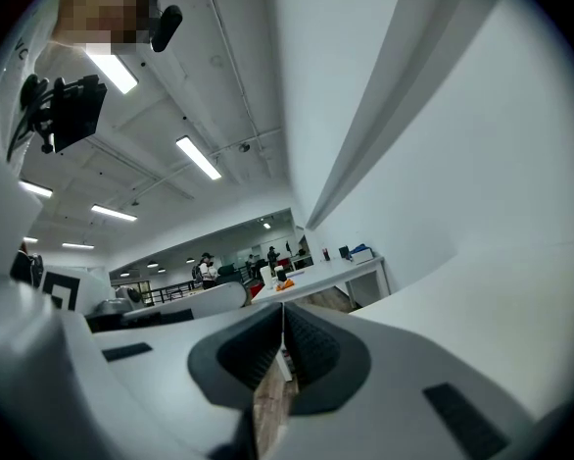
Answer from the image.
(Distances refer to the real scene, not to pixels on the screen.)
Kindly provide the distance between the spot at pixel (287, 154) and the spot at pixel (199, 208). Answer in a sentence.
The distance is about 3.01 m.
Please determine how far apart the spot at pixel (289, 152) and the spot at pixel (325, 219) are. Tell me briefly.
approx 1.35 m
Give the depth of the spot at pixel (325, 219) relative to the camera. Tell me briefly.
Approximately 2.25 m.
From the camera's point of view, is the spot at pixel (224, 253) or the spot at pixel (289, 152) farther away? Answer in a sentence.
The spot at pixel (224, 253) is the farther one.
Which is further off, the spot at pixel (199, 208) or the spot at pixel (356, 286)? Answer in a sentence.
It would be the spot at pixel (199, 208).
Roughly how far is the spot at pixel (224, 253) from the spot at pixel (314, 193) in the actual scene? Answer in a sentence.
They're about 4.01 m apart.
